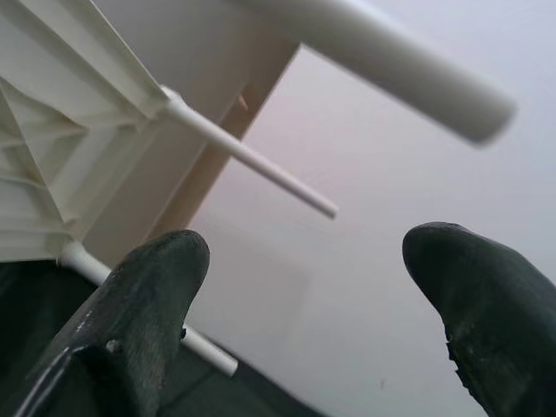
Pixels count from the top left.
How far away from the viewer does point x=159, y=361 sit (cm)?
Approx. 7.2 cm.
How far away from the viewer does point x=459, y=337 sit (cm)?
Approx. 7.6 cm.
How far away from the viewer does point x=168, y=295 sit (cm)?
Approx. 7.6 cm.
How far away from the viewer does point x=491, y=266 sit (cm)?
Approx. 7.0 cm.
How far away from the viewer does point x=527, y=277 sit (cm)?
Approx. 6.6 cm.
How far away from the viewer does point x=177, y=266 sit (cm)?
Approx. 8.3 cm.
